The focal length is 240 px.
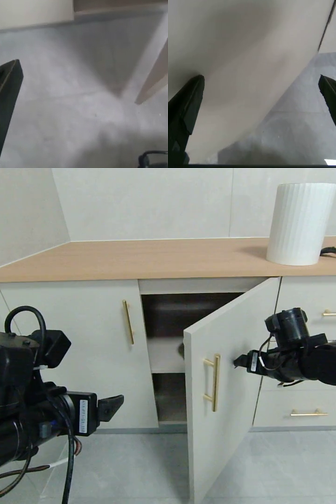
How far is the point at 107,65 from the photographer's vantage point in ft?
2.680

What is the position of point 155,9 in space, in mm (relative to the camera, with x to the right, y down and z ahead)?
(258, -270, 835)

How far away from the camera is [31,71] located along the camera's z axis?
81.0cm

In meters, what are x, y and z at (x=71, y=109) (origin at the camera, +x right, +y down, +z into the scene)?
(-0.041, 0.083, 0.784)

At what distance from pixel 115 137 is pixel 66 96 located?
0.210 metres

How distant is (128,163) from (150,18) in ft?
1.665

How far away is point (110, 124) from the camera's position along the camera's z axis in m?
0.773

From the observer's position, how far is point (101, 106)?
78.8cm

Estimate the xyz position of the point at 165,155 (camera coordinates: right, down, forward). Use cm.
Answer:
(26.1, 22.7, 75.0)

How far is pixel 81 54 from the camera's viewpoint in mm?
826

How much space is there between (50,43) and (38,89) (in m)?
0.168

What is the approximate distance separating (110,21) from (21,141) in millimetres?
508

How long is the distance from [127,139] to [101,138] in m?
0.082

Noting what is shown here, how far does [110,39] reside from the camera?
0.836m

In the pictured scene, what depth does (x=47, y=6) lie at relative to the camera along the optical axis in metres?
0.649

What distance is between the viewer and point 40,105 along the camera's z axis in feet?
2.580

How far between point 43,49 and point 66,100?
0.196 metres

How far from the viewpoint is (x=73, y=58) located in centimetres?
82.2
